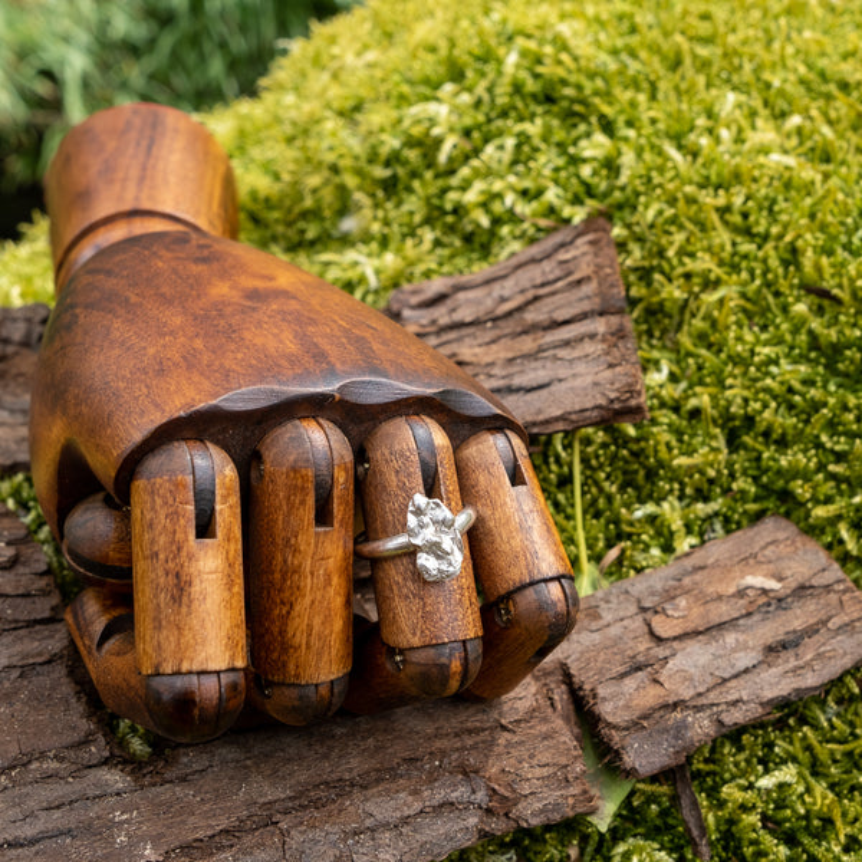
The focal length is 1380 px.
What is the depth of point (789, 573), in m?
0.29
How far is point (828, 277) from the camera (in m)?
0.32
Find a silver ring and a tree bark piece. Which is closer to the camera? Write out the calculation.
Silver ring: pixel (427, 539), depth ≈ 22.6 cm
Tree bark piece: pixel (540, 331), depth ≈ 31.9 cm
Comparison: 22.6 < 31.9
Answer: silver ring
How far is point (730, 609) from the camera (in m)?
0.28
